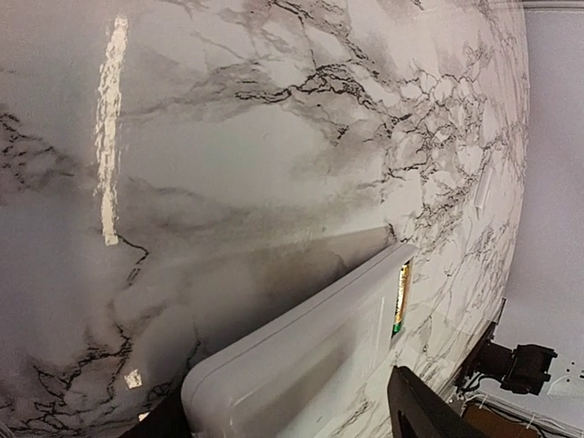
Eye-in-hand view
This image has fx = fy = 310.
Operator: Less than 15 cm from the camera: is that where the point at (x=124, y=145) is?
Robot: yes
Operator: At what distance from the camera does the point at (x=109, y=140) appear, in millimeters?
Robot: 63 mm
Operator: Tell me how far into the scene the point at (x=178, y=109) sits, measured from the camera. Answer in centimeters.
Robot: 7.3 cm
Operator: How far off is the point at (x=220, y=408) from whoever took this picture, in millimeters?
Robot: 62 mm
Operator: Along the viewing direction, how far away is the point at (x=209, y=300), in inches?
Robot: 3.6 in
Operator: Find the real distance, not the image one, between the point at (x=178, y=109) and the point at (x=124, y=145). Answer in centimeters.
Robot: 1.7 cm
